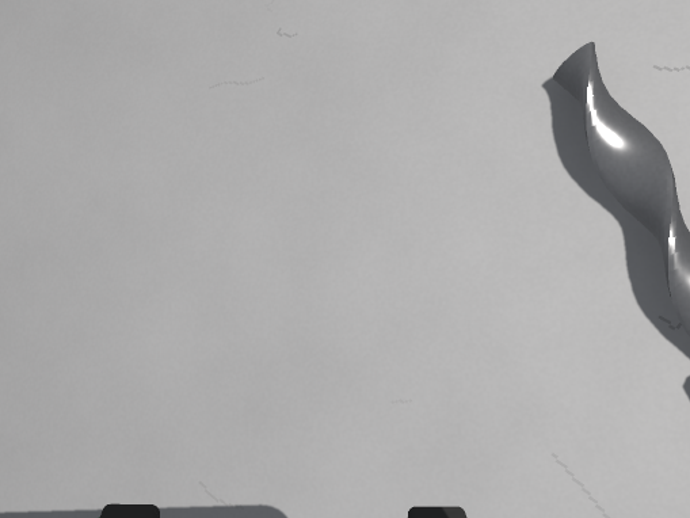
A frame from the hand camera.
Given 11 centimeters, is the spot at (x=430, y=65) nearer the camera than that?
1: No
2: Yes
1
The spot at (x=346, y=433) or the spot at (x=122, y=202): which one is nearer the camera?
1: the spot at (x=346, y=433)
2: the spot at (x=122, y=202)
1
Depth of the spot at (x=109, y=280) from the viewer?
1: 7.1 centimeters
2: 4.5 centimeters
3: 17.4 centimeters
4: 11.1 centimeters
3
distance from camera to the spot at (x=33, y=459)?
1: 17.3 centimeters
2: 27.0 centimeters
1
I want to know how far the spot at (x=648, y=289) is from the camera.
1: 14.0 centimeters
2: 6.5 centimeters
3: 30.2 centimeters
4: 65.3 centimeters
1
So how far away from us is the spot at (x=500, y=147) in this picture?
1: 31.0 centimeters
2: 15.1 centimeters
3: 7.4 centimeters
2
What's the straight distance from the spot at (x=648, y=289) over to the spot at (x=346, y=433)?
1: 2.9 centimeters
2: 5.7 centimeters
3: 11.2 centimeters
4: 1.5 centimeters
2
